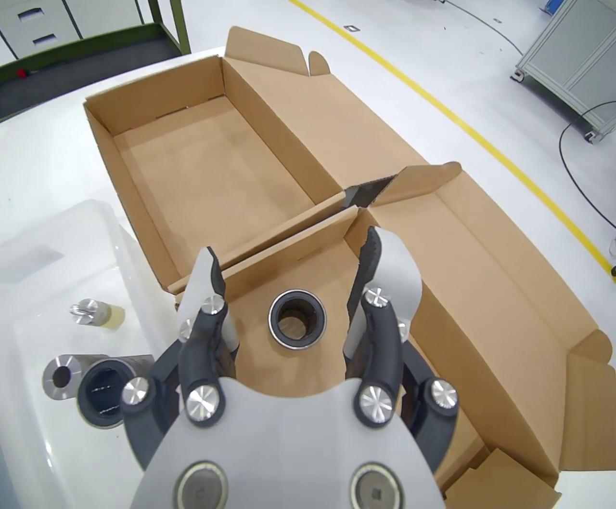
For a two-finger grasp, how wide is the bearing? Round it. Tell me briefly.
roughly 5 centimetres
